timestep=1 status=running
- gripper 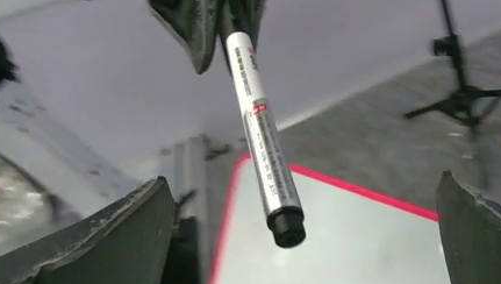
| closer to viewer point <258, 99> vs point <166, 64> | point <258, 99> |
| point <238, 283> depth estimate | 48 cm |
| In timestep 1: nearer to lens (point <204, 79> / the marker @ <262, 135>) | the marker @ <262, 135> |
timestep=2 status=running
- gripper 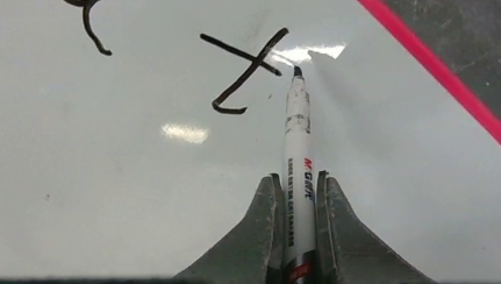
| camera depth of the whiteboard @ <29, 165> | 26 cm |
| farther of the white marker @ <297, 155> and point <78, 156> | point <78, 156> |
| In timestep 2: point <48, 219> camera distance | 28 cm |
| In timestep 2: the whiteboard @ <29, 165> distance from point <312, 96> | 15 cm |
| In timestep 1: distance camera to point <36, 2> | 41 cm |
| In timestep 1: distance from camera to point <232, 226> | 49 cm |
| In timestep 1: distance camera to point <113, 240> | 10 cm |
